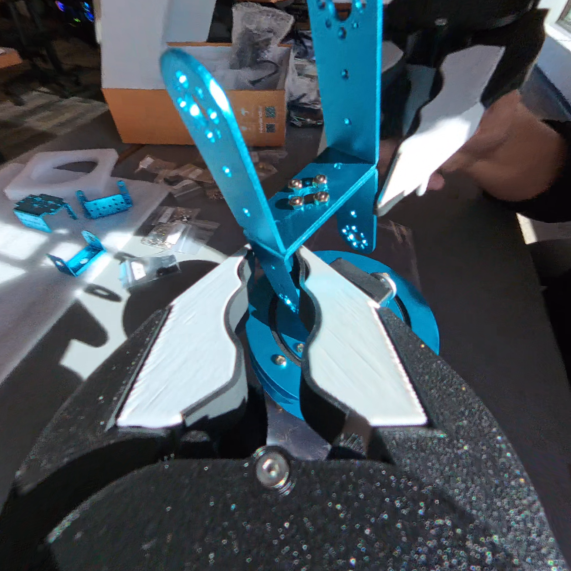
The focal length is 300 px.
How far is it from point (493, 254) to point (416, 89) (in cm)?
24.7

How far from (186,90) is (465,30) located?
0.527 feet

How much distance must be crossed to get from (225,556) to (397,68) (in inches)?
8.03

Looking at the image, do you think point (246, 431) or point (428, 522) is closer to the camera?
point (428, 522)

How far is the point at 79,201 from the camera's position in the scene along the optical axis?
36.3 cm

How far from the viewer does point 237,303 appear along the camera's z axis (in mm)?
101

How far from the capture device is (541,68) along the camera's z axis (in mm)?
3198

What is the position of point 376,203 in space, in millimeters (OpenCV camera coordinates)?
(41, -37, 135)

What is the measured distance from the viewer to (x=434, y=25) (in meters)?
0.16

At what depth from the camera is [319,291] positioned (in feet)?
0.33

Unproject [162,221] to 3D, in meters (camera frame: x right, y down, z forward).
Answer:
(-0.157, -0.083, 0.369)

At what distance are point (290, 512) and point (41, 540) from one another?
0.127 ft

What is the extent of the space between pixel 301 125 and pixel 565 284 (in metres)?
0.46

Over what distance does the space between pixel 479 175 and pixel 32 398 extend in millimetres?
452

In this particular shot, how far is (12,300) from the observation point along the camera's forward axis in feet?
0.93

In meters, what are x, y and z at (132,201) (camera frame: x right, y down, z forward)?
(-0.208, -0.115, 0.391)

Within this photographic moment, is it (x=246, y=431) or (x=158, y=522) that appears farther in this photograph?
(x=246, y=431)

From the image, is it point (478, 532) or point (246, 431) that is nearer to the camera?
point (478, 532)

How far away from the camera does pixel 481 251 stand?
0.35m

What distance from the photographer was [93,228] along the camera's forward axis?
352mm

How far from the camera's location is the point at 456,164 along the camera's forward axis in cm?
23.8
